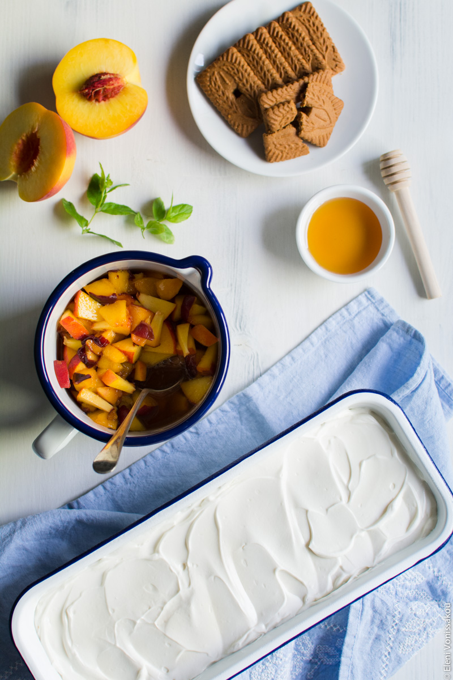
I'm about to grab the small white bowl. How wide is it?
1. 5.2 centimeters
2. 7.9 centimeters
2
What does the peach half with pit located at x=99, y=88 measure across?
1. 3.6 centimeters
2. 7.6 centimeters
2
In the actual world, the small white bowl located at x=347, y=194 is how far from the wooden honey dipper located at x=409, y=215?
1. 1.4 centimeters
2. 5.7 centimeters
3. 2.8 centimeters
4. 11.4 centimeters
2
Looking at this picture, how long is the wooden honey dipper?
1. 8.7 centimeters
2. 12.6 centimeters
2
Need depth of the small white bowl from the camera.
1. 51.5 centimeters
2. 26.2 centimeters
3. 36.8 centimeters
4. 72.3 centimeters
1
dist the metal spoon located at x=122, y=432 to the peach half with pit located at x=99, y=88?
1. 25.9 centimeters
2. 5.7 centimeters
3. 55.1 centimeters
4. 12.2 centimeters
1
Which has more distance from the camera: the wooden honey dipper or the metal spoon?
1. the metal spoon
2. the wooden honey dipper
2
